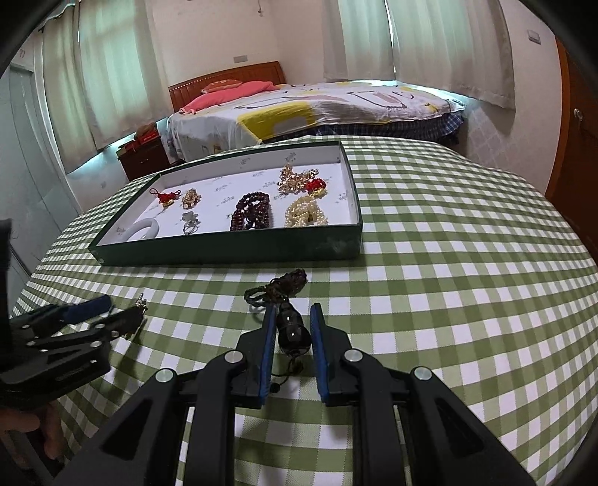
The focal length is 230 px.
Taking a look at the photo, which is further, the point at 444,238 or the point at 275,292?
the point at 444,238

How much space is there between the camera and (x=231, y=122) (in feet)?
1.671

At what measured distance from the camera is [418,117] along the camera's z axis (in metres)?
0.783

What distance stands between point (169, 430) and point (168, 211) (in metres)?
0.323

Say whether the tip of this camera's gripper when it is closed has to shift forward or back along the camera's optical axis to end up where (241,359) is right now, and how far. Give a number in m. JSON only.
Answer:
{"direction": "back", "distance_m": 0.056}

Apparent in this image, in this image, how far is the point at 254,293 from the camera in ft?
0.510

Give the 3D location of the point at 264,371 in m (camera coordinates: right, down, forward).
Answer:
(-0.010, 0.039, 0.071)

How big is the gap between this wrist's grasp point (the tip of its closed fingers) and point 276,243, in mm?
66

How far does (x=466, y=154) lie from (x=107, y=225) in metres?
1.819

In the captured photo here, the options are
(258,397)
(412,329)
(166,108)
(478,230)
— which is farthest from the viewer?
(166,108)

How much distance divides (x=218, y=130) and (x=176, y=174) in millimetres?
342

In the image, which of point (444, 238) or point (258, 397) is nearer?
point (258, 397)

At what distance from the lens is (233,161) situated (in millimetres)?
339

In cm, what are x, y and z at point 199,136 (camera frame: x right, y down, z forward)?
(-39.7, -51.3, 82.1)

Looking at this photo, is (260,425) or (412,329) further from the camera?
(412,329)

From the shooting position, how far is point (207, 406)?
0.050 meters

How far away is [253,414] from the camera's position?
0.106 m

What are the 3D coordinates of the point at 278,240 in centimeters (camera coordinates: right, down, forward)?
(-1.1, -1.2, 17.2)

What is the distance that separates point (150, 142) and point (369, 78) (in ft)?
6.467

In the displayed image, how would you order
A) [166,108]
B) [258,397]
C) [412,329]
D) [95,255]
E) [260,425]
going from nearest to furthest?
[258,397]
[260,425]
[412,329]
[95,255]
[166,108]

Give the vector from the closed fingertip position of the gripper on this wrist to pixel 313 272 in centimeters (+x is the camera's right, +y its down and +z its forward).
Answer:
(1.5, -2.4, 4.9)

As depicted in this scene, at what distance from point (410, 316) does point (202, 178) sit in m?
0.371

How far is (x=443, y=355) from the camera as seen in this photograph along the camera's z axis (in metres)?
0.110

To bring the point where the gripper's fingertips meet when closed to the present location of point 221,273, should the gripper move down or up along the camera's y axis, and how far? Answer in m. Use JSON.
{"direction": "up", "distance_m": 0.022}

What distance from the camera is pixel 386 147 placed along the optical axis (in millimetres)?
421

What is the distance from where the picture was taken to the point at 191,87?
175.8cm
